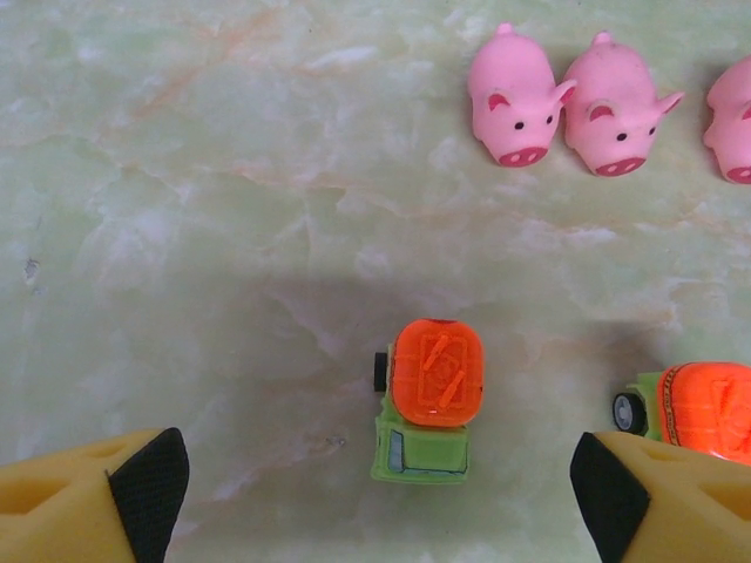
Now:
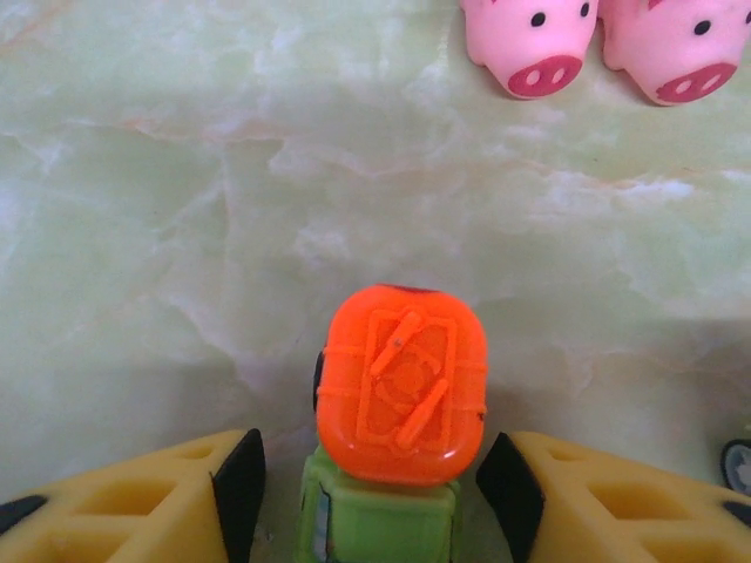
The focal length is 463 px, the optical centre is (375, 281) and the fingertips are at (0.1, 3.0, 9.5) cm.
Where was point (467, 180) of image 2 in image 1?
[469, 222]
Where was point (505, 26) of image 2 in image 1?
[498, 126]
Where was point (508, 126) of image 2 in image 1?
[498, 185]
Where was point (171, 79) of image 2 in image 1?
[266, 139]
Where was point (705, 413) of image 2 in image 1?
[608, 377]
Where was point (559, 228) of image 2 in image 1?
[526, 257]
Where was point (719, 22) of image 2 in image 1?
[632, 134]
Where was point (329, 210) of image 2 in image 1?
[376, 239]
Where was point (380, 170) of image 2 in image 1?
[411, 213]
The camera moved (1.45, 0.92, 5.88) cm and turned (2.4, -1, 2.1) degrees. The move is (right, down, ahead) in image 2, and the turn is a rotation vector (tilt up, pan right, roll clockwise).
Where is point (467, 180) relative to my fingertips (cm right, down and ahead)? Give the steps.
In image 1: (469, 222)
Lens distortion: small
With the camera's turn undone = (469, 222) rotated by (-2.4, 1, -2.1) degrees = (475, 238)
Shift in y = 238 - 180 = 58 px
Pixels from centre = 238 - 281 = -43 px
Depth = (focal length × move down - pixels from centre × move ahead) / shift = (463 × 0.92 - (-43) × 5.88) / 58 = (425.96 - (-252.84)) / 58 = 678.8 / 58 = 11.7 cm
Right of the camera = (x - centre x) × depth / focal length = (467 - 375) × 11.7 / 463 = 2.3 cm
Down from the camera = (y - centre y) × depth / focal length = (180 - 281) × 11.7 / 463 = -2.6 cm
Offset = (right, down, depth) - fingertips = (2.3, -2.6, 11.7) - (0.1, 3.0, 9.5) = (2.2, -5.6, 2.2) cm
Would closing now pinch that exact spot? no
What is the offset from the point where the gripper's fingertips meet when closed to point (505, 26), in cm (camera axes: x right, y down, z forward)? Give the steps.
In image 1: (498, 126)
Lens distortion: small
With the camera's turn undone = (498, 126) rotated by (-2.4, 1, -2.1) degrees = (500, 142)
Shift in y = 142 - 26 = 116 px
Pixels from centre = 142 - 281 = -139 px
Depth = (focal length × move down - pixels from centre × move ahead) / shift = (463 × 0.92 - (-139) × 5.88) / 116 = (425.96 - (-817.32)) / 116 = 1243.28 / 116 = 10.7 cm
Right of the camera = (x - centre x) × depth / focal length = (505 - 375) × 10.7 / 463 = 3.0 cm
Down from the camera = (y - centre y) × depth / focal length = (26 - 281) × 10.7 / 463 = -5.9 cm
Offset = (right, down, depth) - fingertips = (3.0, -5.9, 10.7) - (0.1, 3.0, 9.5) = (2.9, -8.9, 1.2) cm
Would closing now pinch that exact spot? no
